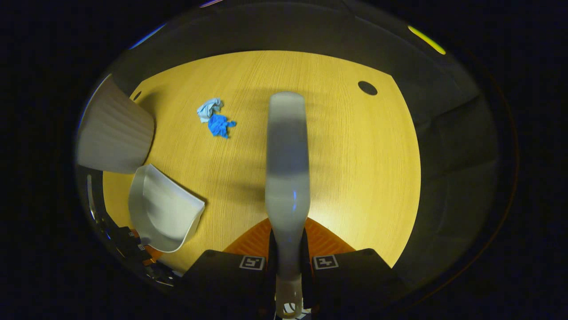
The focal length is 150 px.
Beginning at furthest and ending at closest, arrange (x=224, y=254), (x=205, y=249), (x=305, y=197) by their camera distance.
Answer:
1. (x=205, y=249)
2. (x=305, y=197)
3. (x=224, y=254)

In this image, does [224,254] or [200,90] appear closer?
[224,254]

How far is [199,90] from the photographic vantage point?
0.27m

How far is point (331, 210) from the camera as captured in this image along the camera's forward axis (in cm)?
21.5

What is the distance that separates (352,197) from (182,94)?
0.50m

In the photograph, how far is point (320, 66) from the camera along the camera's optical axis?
0.944 feet

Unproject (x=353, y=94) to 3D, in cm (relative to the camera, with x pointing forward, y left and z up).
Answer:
(26.6, -16.1, 18.2)

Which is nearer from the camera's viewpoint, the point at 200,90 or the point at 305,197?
the point at 305,197

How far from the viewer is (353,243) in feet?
0.66

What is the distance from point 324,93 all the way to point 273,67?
157 millimetres

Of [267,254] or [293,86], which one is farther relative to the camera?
[293,86]

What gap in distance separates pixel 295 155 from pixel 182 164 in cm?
24.8

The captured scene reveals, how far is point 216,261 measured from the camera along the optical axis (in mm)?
58

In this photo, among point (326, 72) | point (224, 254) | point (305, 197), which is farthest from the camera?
point (326, 72)

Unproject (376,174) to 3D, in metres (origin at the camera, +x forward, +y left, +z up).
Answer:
(0.227, -0.173, -0.023)

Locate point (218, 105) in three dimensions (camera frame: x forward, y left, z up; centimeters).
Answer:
(24.7, 13.6, 13.5)

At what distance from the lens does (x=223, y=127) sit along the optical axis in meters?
0.23

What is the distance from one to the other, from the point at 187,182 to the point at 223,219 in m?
0.11

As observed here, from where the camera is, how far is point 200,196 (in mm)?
218

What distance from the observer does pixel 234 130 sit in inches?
9.63

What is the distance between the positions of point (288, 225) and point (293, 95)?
0.12 m

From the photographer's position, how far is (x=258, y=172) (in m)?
0.23

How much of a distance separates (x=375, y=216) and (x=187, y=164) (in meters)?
0.38
